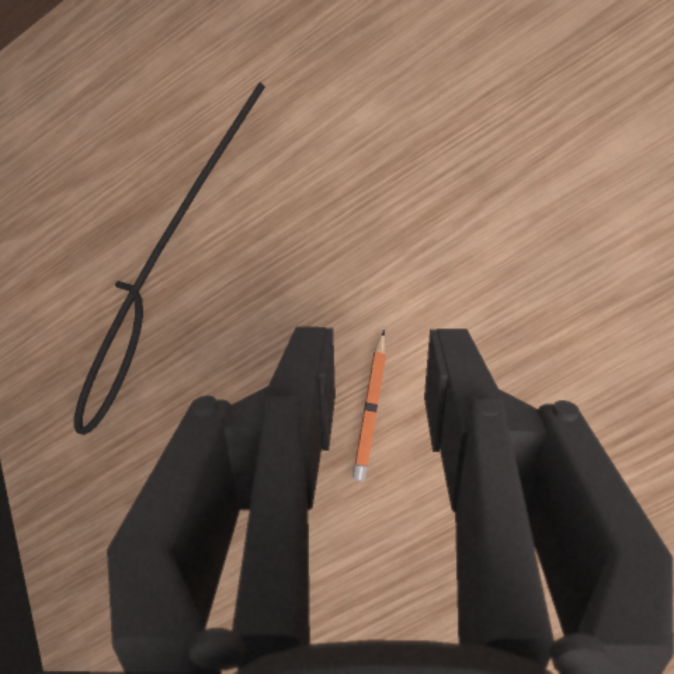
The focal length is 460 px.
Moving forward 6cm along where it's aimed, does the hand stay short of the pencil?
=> Yes.
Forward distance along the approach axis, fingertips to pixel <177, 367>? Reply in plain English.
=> I'd say 21cm.
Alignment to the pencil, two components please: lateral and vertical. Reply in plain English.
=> Slide 0cm left and 13cm down.
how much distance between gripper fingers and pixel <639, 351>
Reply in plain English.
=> Approximately 23cm.
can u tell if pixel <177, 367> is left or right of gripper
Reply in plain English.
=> Confirmed: left.
